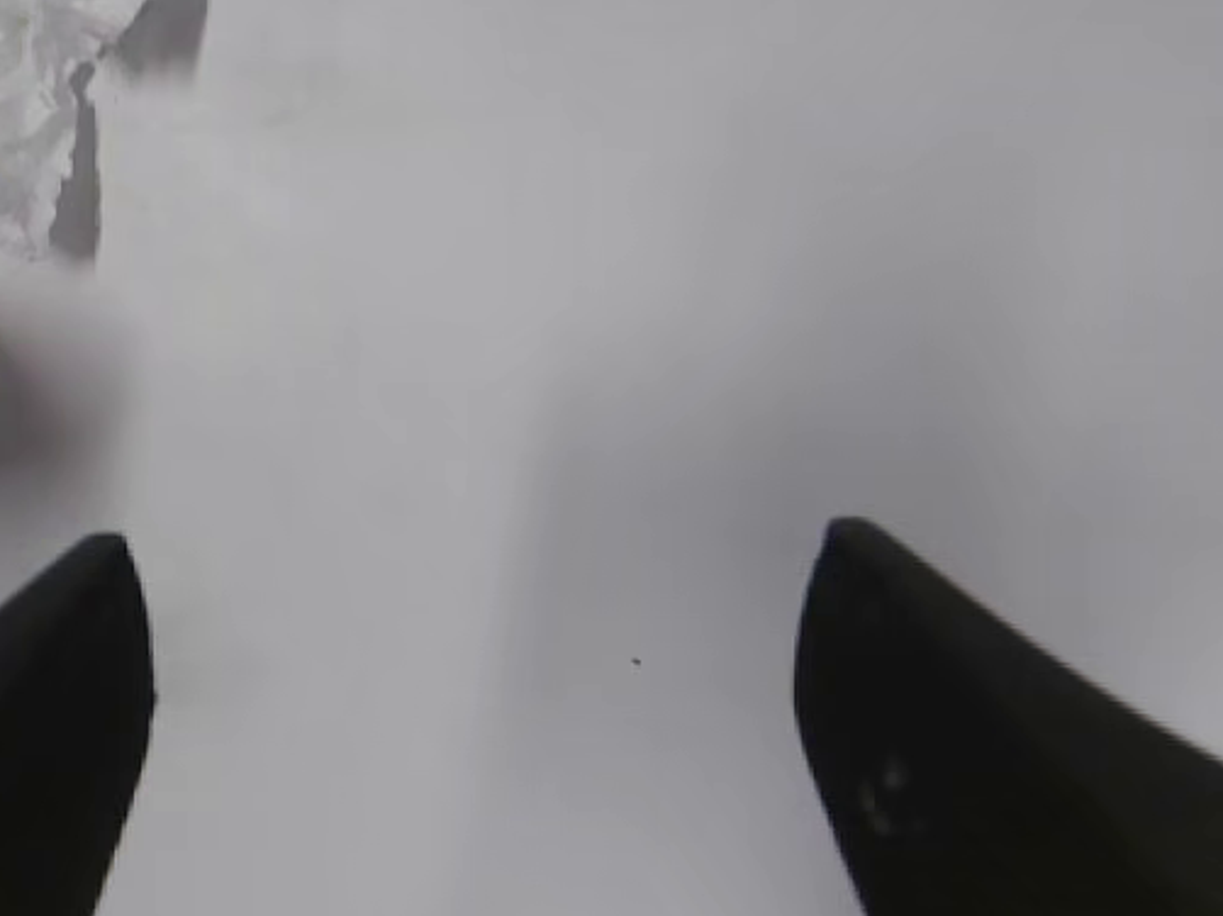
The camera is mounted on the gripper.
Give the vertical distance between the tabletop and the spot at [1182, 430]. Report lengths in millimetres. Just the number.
0

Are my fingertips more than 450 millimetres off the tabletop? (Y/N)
N

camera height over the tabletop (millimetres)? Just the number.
312

